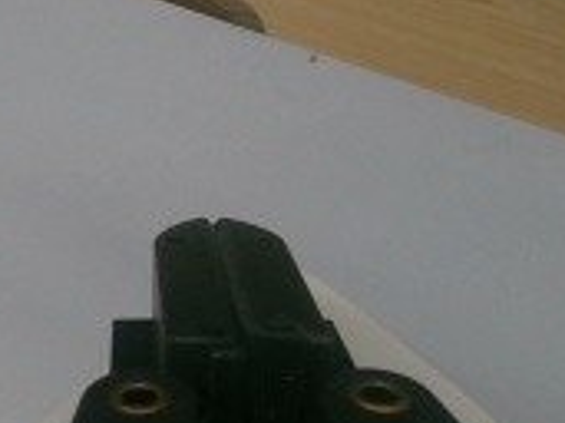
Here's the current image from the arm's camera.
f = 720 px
Comparing how far the spot at [209, 358] and the spot at [384, 232] are from the camera, the nearer is the spot at [209, 358].
The spot at [477, 31] and the spot at [170, 94] sit about 0.120 meters from each other.
The real-world distance between the spot at [464, 47] and the spot at [209, 358] is approximately 0.210 meters.
Measured from the camera, the spot at [236, 388] is 0.077 meters away.
From where the picture was taken, the spot at [553, 123] is about 0.248 meters away.
